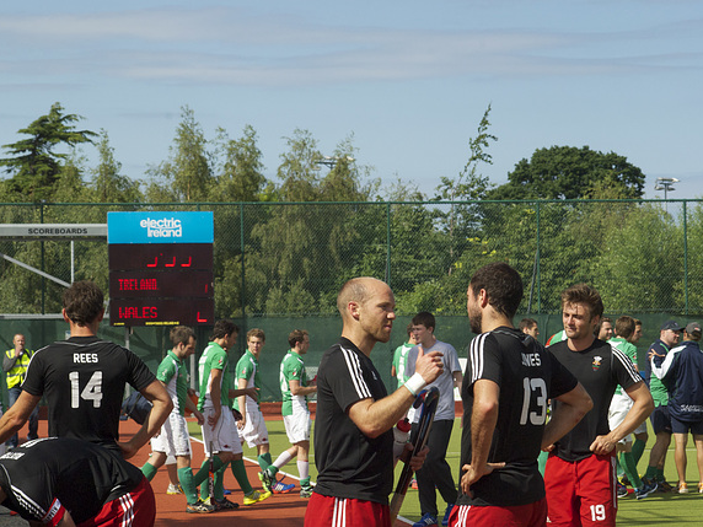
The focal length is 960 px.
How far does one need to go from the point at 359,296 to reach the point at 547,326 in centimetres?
1949

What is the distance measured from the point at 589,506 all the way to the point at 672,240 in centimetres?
2021

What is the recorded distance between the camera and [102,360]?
5631 millimetres

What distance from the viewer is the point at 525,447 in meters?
4.69

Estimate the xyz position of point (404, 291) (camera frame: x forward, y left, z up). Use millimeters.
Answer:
(23901, -1333, -705)

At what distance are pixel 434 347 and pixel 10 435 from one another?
5.23 meters

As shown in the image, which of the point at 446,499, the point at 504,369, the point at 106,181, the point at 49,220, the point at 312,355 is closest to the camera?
the point at 504,369

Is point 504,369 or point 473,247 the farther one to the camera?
point 473,247

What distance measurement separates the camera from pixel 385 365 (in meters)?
23.2

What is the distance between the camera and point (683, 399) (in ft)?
37.4

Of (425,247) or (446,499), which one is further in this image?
(425,247)

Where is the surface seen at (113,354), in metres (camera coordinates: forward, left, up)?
(5.67, 1.41, -0.54)

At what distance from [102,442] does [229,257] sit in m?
18.7

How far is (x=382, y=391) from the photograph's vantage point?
4429mm

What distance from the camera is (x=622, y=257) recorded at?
2468 cm

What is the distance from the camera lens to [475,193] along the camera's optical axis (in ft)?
115

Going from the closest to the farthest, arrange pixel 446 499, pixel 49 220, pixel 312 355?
pixel 446 499
pixel 312 355
pixel 49 220

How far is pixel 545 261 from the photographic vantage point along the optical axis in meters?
23.9

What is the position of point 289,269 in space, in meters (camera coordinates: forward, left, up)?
(24.21, 1.57, -0.16)

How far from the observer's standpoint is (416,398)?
175 inches

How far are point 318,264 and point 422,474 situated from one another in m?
14.9

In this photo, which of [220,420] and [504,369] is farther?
[220,420]

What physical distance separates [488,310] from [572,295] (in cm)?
192
